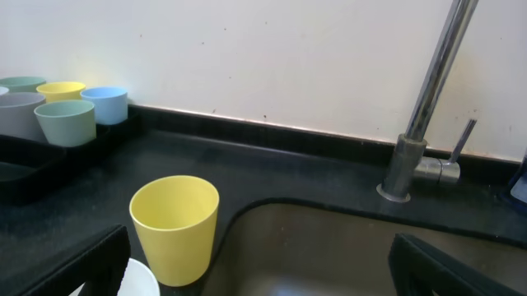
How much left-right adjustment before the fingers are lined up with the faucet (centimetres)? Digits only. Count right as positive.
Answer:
19.5
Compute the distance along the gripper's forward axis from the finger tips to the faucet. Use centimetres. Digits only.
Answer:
23.9
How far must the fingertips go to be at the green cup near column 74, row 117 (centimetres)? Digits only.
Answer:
39.8
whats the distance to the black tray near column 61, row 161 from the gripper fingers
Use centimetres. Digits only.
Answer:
36.8
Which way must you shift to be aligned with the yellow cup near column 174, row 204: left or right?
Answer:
left
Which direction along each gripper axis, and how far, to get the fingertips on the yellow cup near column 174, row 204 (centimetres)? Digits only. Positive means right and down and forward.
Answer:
-9.0, 10.2, 13.7
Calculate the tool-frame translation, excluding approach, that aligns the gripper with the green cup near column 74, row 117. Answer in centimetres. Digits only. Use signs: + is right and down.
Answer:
-27.4, 6.6
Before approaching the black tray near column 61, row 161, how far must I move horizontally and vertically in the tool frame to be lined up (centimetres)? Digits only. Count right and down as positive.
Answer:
-27.0, 10.7
